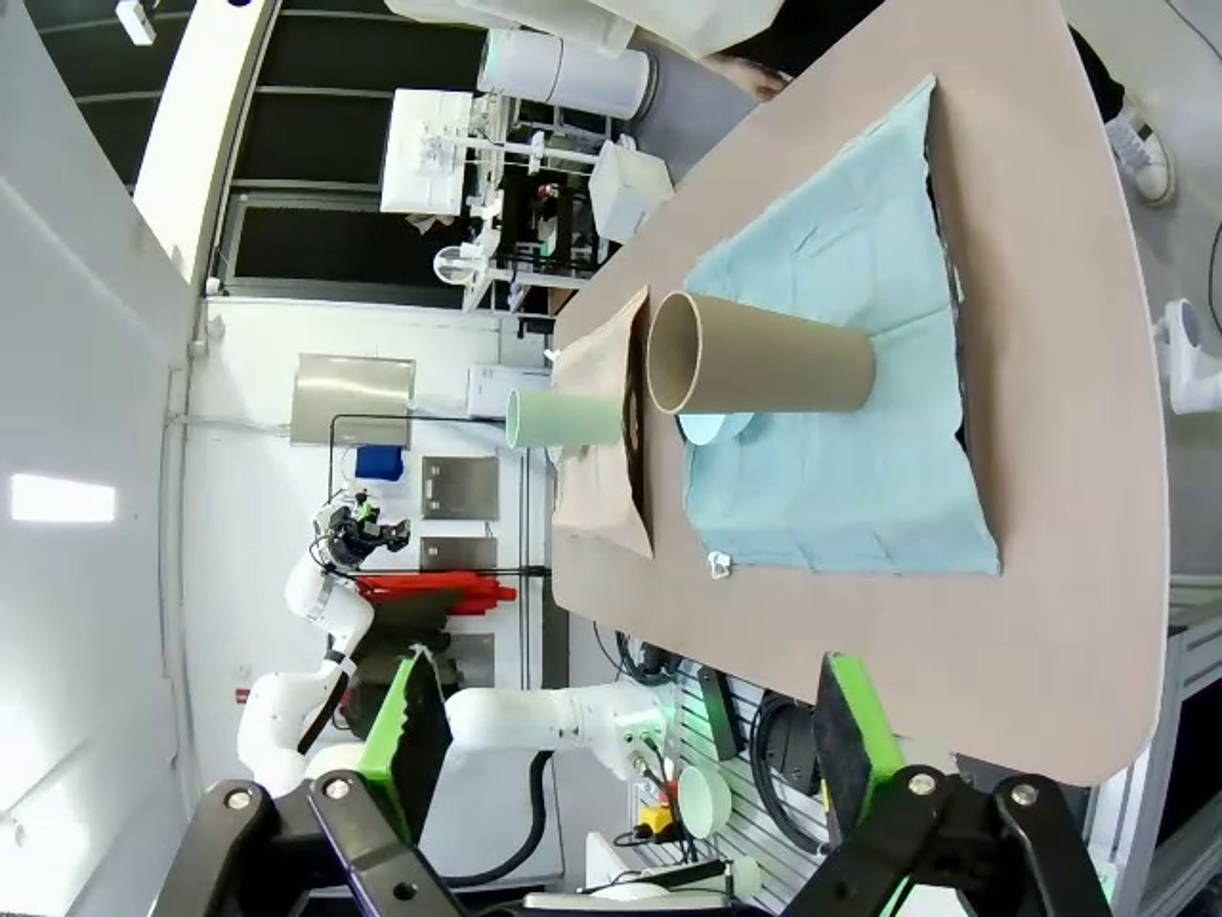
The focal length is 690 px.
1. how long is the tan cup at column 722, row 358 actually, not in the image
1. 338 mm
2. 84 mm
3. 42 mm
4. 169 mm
4
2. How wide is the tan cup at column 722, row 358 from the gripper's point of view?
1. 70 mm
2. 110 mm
1
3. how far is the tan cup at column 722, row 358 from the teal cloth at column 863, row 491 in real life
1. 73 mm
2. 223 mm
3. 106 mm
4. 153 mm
4
